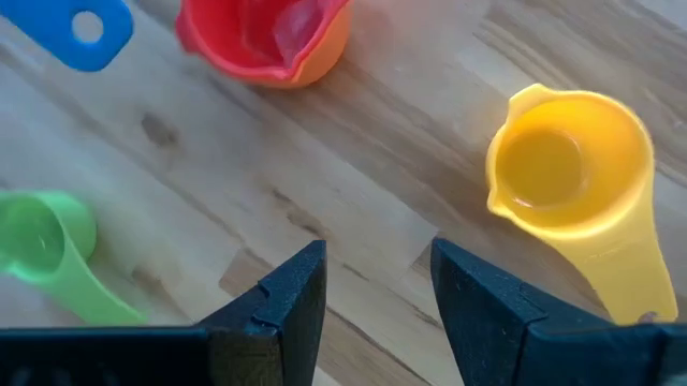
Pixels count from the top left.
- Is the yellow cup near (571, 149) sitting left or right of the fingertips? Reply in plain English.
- With the gripper as reference, the yellow cup near (571, 149) sits to the right.
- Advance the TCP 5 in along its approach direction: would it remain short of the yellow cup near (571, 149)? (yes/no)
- no
